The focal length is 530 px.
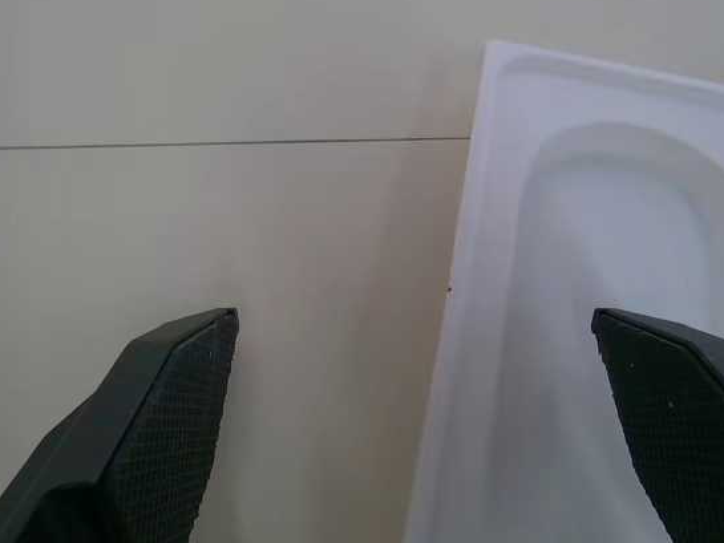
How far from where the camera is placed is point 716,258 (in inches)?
4.79

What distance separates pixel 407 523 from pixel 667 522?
0.134ft

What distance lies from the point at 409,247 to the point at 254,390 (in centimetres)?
4.7

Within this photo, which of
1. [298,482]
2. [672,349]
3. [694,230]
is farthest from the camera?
[694,230]

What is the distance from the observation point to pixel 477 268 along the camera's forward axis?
10.3cm

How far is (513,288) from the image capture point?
0.11 m

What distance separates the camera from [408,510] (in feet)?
0.30

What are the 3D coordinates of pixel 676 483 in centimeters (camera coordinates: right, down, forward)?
(4.5, 3.0, 7.2)

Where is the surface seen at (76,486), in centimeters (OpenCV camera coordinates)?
(-3.0, 2.3, 5.4)

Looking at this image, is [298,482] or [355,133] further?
[355,133]

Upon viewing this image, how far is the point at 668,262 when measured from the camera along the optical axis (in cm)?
12.1

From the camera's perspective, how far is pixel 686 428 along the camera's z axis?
0.07m

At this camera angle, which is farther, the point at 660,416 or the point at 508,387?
the point at 508,387

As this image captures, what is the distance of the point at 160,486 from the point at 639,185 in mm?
123

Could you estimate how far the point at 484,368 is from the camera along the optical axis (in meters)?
0.09

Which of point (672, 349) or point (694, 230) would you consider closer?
point (672, 349)

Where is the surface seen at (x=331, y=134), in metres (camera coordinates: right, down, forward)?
(-0.008, -0.036, 0.138)

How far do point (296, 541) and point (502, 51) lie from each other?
12.0 centimetres

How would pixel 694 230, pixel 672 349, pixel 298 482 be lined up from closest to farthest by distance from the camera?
pixel 672 349
pixel 298 482
pixel 694 230

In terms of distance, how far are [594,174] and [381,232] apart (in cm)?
5.5

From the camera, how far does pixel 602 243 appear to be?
120 mm

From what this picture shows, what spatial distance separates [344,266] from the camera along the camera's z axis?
11.8 cm

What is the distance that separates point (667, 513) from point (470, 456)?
29 millimetres
